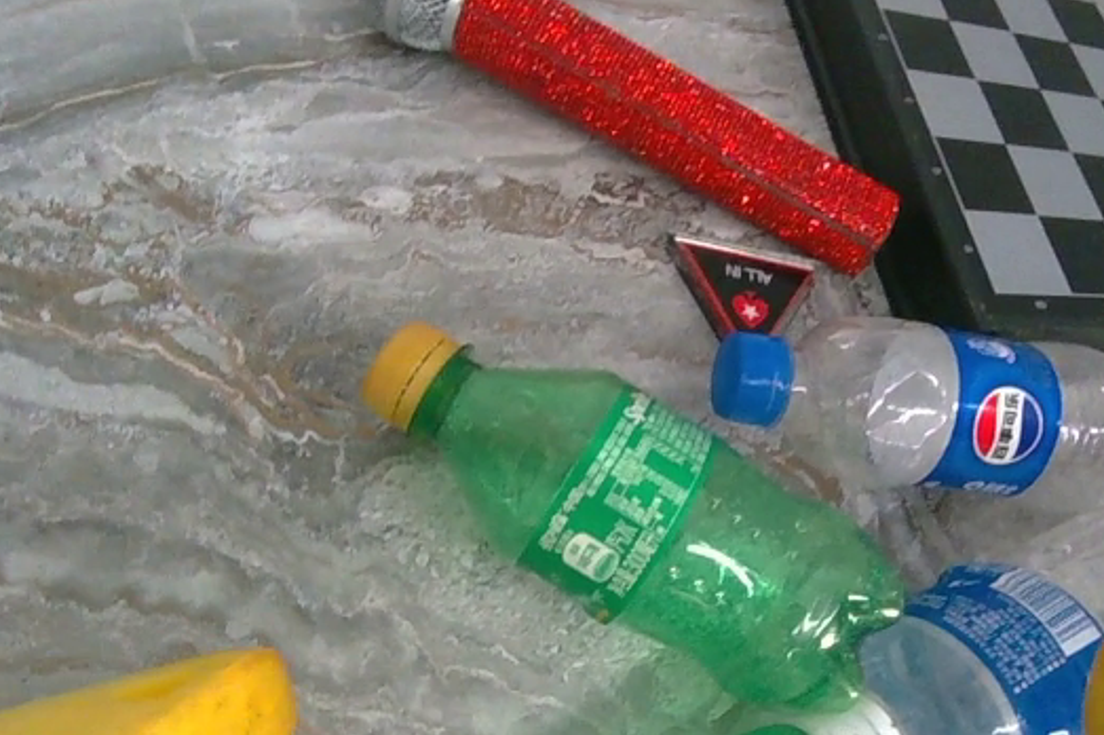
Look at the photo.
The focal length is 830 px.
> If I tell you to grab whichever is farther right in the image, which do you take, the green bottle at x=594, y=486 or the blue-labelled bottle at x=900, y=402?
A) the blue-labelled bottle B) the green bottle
A
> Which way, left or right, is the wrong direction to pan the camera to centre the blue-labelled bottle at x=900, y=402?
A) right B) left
B
